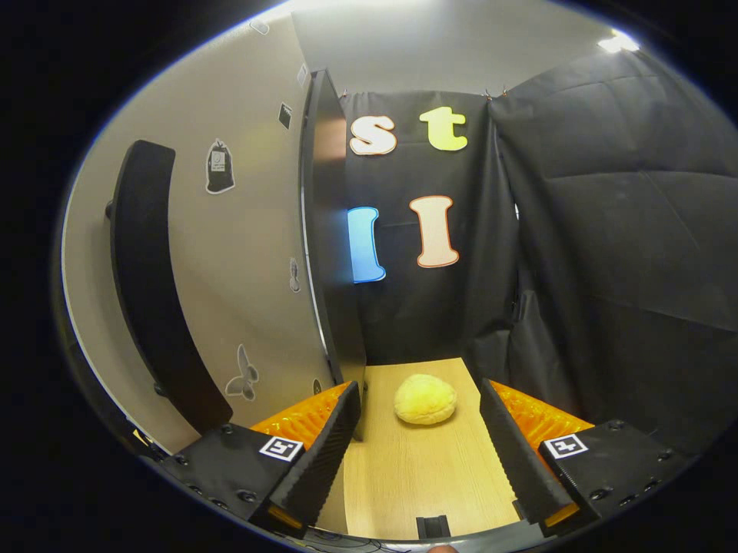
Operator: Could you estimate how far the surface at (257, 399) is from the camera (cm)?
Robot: about 18.7 centimeters
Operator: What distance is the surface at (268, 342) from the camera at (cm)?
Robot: about 23.7 centimeters
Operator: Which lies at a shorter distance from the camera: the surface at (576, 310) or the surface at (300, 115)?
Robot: the surface at (300, 115)
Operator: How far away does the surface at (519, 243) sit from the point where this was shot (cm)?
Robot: about 75.3 centimeters
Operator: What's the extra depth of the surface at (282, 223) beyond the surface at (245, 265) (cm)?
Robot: about 7.9 centimeters
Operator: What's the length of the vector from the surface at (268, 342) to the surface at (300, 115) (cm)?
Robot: about 36.9 centimeters
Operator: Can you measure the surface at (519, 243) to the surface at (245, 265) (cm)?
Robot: about 84.8 centimeters
